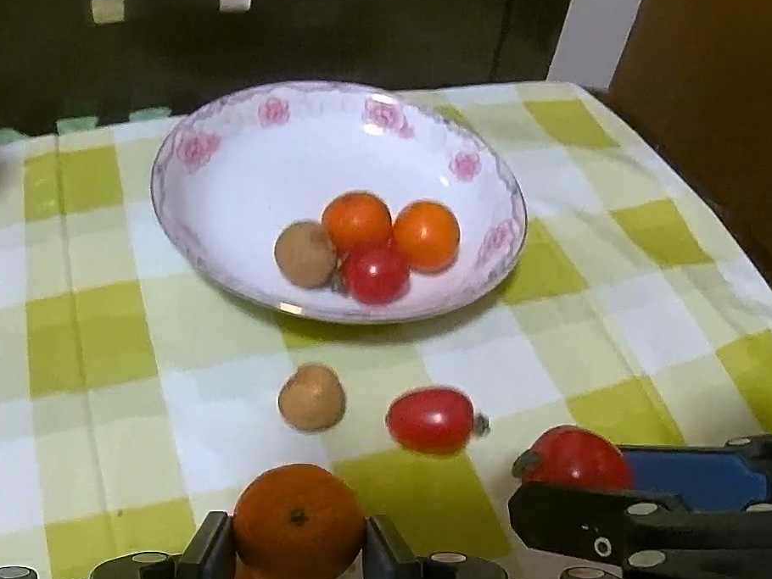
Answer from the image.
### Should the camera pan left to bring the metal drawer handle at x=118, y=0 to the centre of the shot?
yes

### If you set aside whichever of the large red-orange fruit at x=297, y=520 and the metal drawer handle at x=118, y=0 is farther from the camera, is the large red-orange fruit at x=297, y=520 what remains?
yes

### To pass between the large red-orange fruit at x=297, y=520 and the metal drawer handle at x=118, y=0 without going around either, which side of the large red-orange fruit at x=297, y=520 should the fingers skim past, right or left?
left

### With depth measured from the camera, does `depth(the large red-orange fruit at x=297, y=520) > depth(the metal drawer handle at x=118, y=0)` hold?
no

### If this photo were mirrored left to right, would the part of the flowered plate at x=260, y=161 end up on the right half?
yes

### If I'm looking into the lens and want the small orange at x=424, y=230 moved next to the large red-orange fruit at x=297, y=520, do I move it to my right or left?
right

